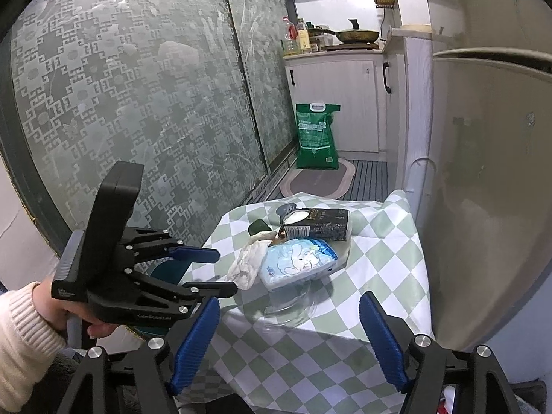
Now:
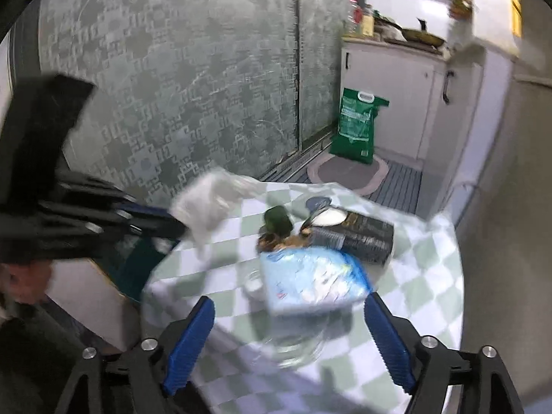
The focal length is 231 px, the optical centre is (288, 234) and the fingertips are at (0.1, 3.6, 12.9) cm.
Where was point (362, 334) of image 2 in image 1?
[342, 294]
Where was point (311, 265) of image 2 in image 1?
[288, 251]
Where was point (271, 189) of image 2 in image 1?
[249, 210]
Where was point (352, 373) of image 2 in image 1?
[341, 323]
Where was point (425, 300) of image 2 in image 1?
[388, 258]
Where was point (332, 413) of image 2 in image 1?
[338, 363]
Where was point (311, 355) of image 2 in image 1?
[306, 316]
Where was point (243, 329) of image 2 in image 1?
[252, 312]
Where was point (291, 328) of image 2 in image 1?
[286, 299]
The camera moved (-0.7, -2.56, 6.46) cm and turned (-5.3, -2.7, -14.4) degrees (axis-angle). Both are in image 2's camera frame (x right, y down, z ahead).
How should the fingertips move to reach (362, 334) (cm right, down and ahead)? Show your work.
Match in image 1: (342, 294)
Lens distortion: too large to triangulate
Depth ≈ 16.3 cm
Right of the camera ≈ 5.8 cm
Down from the camera ≈ 7.8 cm
From the fingertips = (right, down, depth) − fingertips = (5.8, 7.8, 16.3) − (0.1, 3.6, 12.9) = (5.7, 4.2, 3.4) cm
Between the fingers? no
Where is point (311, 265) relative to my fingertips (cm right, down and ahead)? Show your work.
Match in image 1: (288, 251)
Lens distortion: small
Corrected for the turn = (288, 251) rotated by (5.3, 2.7, 14.4) degrees = (297, 231)
Parallax in y = 231 − 265 = -34 px
Pixels from centre = 231 − 234 = -3 px
Depth = (focal length × move down − pixels from centre × move ahead) / parallax = (231 × (-2.56) − (-3) × 6.46) / (-34) = (-591.36 − (-19.38)) / (-34) = -571.98 / (-34) = 16.8 cm
Right of the camera = (x − centre x) × depth / focal length = (311 − 288) × 16.8 / 231 = 1.7 cm
Down from the camera = (y − centre y) × depth / focal length = (265 − 234) × 16.8 / 231 = 2.3 cm
From the fingertips = (right, down, depth) − fingertips = (1.7, 2.3, 16.8) − (0.1, 3.6, 12.9) = (1.6, -1.3, 3.9) cm
Between the fingers? no
